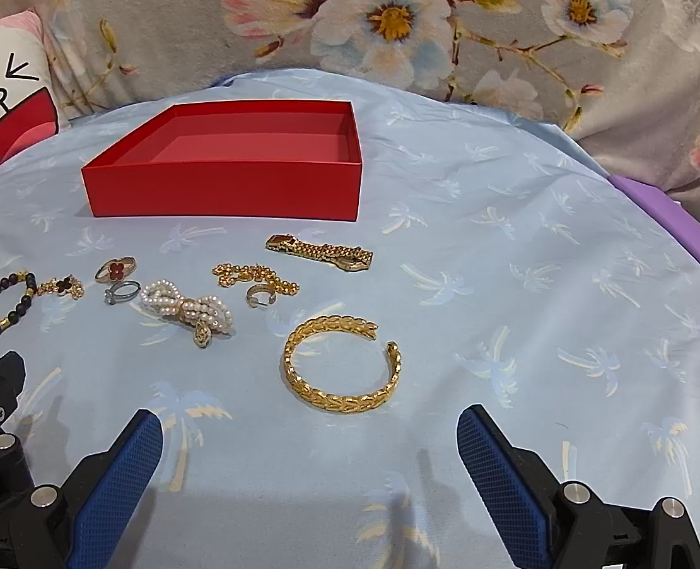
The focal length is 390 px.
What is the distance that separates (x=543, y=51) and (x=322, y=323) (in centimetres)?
58.4

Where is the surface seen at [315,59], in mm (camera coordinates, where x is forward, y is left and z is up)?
(554, 48, 363)

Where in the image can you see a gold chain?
(255, 277)

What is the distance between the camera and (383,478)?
143 millimetres

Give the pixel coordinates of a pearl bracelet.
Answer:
(189, 310)

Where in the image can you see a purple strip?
(675,228)

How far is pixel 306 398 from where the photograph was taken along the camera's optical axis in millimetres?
172

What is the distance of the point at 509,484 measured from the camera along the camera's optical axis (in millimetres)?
79

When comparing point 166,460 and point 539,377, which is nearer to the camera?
point 166,460

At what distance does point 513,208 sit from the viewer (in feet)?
1.19

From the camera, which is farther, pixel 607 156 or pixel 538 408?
pixel 607 156

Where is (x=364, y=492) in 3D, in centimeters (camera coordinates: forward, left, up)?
(13.8, -0.7, -8.1)

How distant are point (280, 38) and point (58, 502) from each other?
64.3 cm

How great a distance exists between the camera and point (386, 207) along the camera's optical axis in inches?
13.47

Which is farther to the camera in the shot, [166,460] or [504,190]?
[504,190]

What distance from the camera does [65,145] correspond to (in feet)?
1.46

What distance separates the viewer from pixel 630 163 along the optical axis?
54.1cm

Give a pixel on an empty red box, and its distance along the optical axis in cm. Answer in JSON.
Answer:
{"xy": [224, 187], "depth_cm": 29.0}

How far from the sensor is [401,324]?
22.1cm

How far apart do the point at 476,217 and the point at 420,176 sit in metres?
0.09

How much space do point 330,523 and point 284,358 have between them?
0.281 ft

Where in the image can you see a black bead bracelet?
[0, 305]

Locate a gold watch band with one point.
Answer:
(320, 252)
